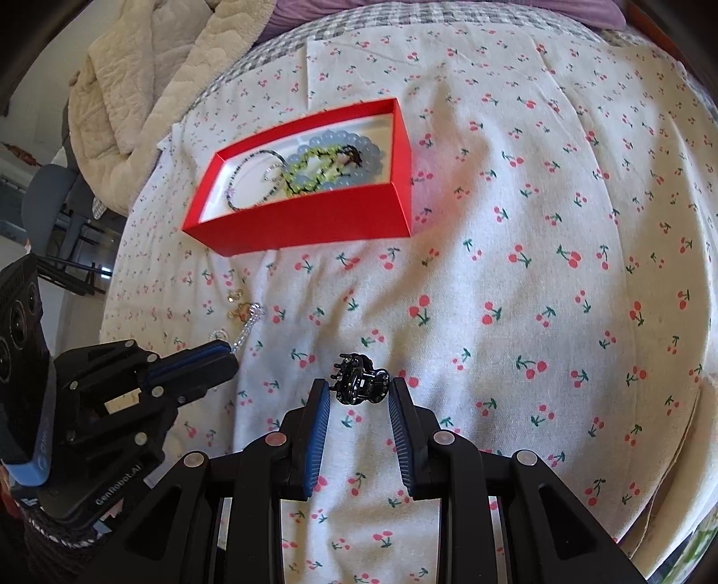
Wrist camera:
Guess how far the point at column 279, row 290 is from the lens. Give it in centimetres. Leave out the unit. 20.6
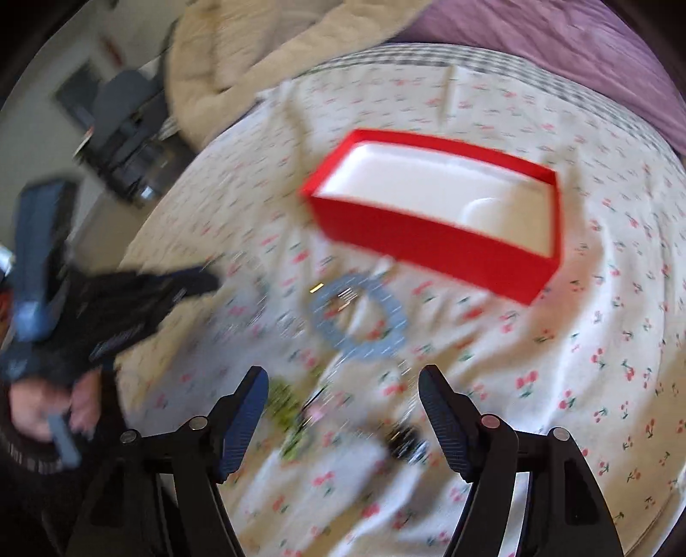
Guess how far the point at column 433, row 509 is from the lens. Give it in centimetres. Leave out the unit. 12.0
